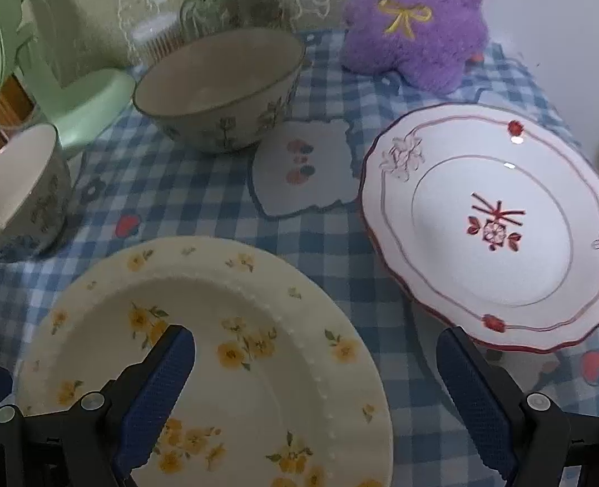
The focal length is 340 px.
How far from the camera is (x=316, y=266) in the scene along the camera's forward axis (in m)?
0.197

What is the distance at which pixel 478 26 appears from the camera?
22.0 centimetres

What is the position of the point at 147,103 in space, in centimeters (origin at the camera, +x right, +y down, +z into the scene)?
(-10.8, -9.8, 21.1)

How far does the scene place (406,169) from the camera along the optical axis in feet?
0.662

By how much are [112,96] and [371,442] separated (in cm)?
39.9

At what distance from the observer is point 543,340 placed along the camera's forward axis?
0.411 feet

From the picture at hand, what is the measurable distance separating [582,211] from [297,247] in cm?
19.4

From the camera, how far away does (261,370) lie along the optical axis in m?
0.158

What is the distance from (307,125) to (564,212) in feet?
0.676

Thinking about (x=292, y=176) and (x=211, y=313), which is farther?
(x=292, y=176)

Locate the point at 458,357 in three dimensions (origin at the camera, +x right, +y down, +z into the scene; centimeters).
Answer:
(4.7, 3.5, 9.1)

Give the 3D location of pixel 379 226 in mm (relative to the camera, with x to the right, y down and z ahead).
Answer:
(40, -9, 169)

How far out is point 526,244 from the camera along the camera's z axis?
0.589 feet

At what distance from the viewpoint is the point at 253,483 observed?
13.1cm

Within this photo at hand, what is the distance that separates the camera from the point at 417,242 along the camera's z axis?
7.25 inches

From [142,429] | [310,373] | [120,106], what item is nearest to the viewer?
[142,429]

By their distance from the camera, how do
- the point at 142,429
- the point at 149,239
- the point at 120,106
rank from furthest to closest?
the point at 120,106, the point at 149,239, the point at 142,429

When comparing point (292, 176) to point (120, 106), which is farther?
point (120, 106)

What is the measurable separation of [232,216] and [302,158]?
0.067 m

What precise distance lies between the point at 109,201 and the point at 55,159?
6.5 centimetres

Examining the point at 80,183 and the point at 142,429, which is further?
the point at 80,183

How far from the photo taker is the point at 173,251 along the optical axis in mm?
178

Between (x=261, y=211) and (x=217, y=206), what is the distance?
0.033 m
